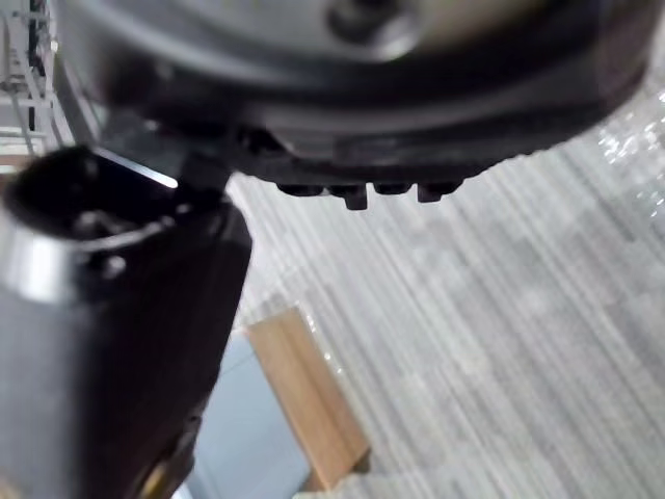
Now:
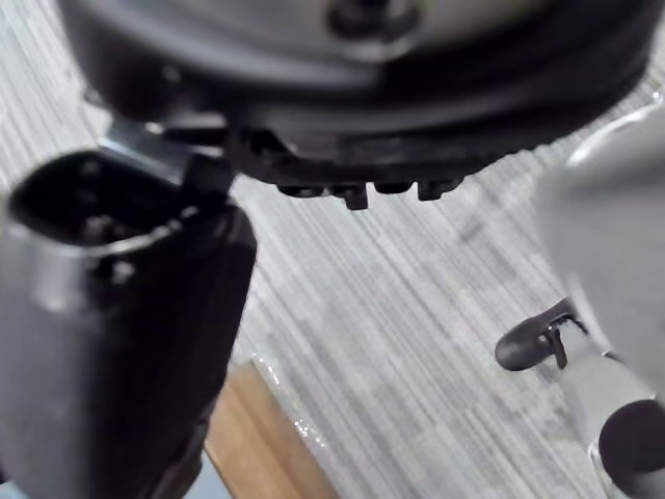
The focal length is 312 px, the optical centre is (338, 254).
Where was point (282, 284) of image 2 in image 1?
[314, 256]
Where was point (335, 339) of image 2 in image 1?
[348, 301]
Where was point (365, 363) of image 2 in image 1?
[368, 321]
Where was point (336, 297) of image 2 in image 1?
[349, 271]
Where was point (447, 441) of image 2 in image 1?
[423, 385]
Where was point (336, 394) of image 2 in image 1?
[349, 340]
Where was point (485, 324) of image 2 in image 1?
[452, 306]
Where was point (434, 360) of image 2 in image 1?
[415, 326]
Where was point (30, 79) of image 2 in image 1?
hidden
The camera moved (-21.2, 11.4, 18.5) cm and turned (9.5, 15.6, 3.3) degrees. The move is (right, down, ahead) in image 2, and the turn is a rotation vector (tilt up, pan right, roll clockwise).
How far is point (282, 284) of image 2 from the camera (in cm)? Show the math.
Match in image 1: (314, 256)
Lens distortion: small
Without the rotation = (314, 256) rotated by (-9.5, -15.6, -3.3) degrees = (225, 314)
Parallax in x = 225 - 282 = -57 px
Pixels from centre = 225 - 338 = -113 px
Depth = (focal length * move right - pixels from centre * move ahead) / parallax = (312 * (-21.2) - (-113) * 18.5) / (-57) = (-6614.4 - (-2090.5)) / (-57) = -4523.9 / (-57) = 79.4 cm
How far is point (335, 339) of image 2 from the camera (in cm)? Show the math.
Match in image 1: (348, 301)
Lens distortion: small
Without the rotation = (348, 301) rotated by (-9.5, -15.6, -3.3) degrees = (265, 360)
Parallax in x = 265 - 335 = -70 px
Pixels from centre = 265 - 338 = -73 px
Depth = (focal length * move right - pixels from centre * move ahead) / parallax = (312 * (-21.2) - (-73) * 18.5) / (-70) = (-6614.4 - (-1350.5)) / (-70) = -5263.9 / (-70) = 75.2 cm
